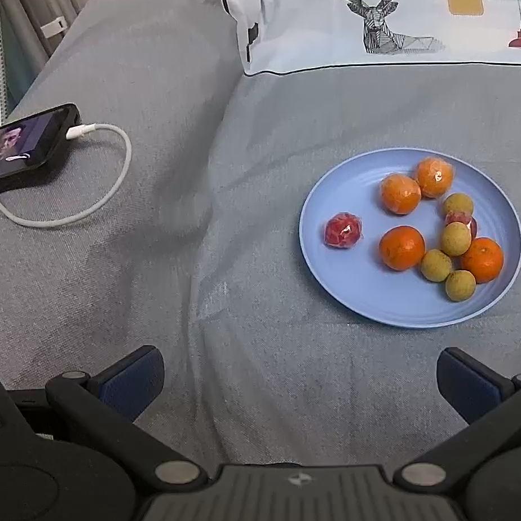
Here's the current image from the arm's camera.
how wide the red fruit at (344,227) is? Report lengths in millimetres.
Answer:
About 32 mm.
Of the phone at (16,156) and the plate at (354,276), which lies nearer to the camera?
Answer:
The phone.
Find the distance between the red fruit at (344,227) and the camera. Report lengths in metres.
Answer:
About 0.356 m.
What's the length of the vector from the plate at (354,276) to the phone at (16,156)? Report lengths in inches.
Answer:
About 11.2 in.
